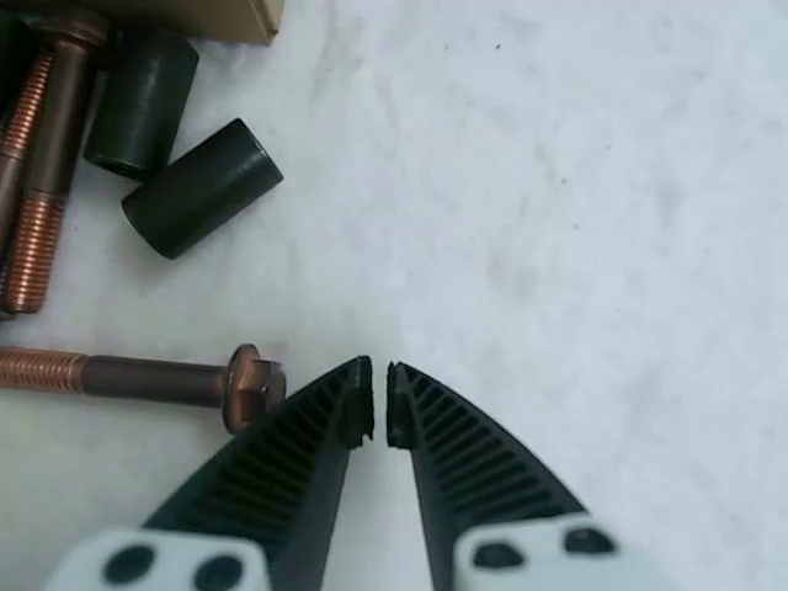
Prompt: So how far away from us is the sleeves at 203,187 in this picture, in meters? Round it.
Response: I'd estimate 0.13 m.

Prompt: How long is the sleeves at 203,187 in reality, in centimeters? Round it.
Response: Roughly 4 cm at its longest.

